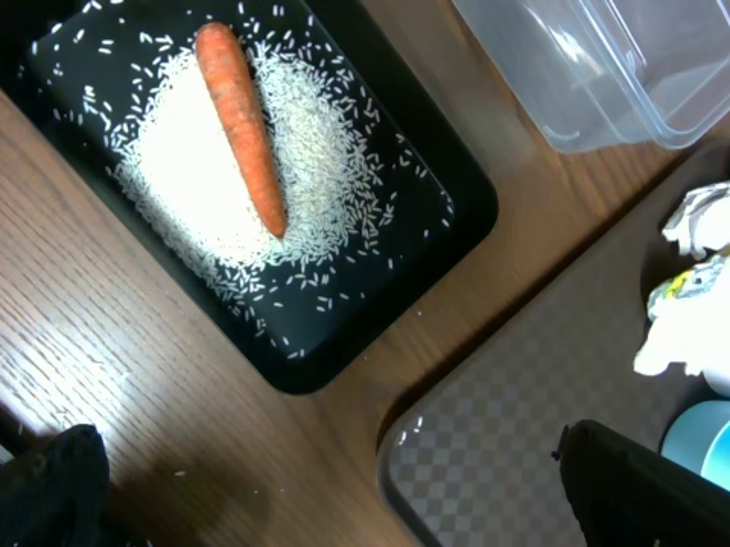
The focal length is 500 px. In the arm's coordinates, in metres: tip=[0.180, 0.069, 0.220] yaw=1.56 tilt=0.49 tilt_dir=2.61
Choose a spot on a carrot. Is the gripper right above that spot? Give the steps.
Carrot: at (221, 53)
Spot straight below the gripper: (236, 315)
Gap right in the picture: about -0.012 m
Gap up in the picture: about 0.153 m
Picture right, in the arm's axes = (cos(yaw), sin(yaw)) = (cos(1.56), sin(1.56)) = (0.011, 1.000)
Picture up, in the arm's axes = (-sin(yaw), cos(yaw)) = (-1.000, 0.011)
Move = gap right * picture right + gap up * picture up = -0.012 * (0.011, 1.000) + 0.153 * (-1.000, 0.011) = (-0.153, -0.010) m
Goal = tip + move = (0.180, 0.069) + (-0.153, -0.010) = (0.027, 0.059) m
Length of the move = sqrt((-0.153)^2 + (-0.010)^2) = 0.153 m
Lined up (within 0.02 m)? 0.153 >= 0.02, so no
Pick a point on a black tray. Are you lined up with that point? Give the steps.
Black tray: at (450, 195)
Spot straight below the gripper: (236, 315)
Gap right in the picture: about 0.145 m
Gap up in the picture: about 0.082 m
Picture right, in the arm's axes = (cos(yaw), sin(yaw)) = (cos(1.56), sin(1.56)) = (0.011, 1.000)
Picture up, in the arm's axes = (-sin(yaw), cos(yaw)) = (-1.000, 0.011)
Move = gap right * picture right + gap up * picture up = 0.145 * (0.011, 1.000) + 0.082 * (-1.000, 0.011) = (-0.080, 0.146) m
Goal = tip + move = (0.180, 0.069) + (-0.080, 0.146) = (0.100, 0.215) m
Length of the move = sqrt((-0.080)^2 + 0.146^2) = 0.166 m
Lined up (within 0.02 m)? 0.166 >= 0.02, so no
